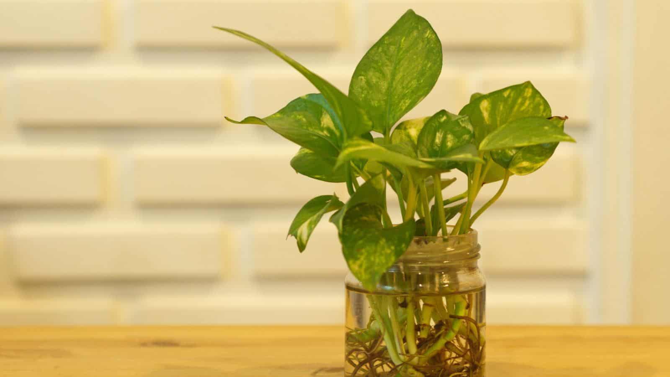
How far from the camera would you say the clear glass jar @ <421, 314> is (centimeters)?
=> ~56.5 cm
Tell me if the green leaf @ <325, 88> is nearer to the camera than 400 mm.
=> no
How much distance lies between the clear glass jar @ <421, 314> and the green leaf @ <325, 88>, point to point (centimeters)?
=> ~13.5 cm
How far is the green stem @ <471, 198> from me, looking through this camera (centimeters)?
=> ~57.6 cm
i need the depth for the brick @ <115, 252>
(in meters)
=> ~1.117 m
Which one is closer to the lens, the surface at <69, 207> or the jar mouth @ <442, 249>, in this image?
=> the jar mouth @ <442, 249>
